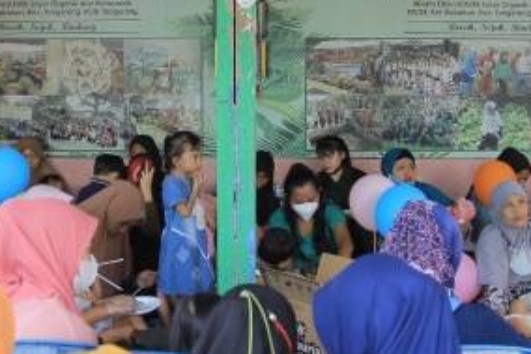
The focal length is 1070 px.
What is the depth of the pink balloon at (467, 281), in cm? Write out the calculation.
Edge pixels: (467, 254), (467, 303)
Real span: about 21.2 cm
Span in pixels = 303 - 254 = 49 px
Depth = focal length * real span / span in pixels = 1070 * 21.2 / 49 = 462.9 cm
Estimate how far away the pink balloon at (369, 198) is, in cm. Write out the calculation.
Edge pixels: (380, 174), (359, 225)
Real span: about 30.8 cm
Span in pixels = sqrt((380 - 359)^2 + (225 - 174)^2) = 55 px
Depth = focal length * real span / span in pixels = 1070 * 30.8 / 55 = 599.2 cm
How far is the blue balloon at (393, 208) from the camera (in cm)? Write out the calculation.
Edge pixels: (375, 231), (422, 191)
Real span: about 27.8 cm
Span in pixels = sqrt((422 - 375)^2 + (231 - 191)^2) = 62 px
Depth = focal length * real span / span in pixels = 1070 * 27.8 / 62 = 479.8 cm
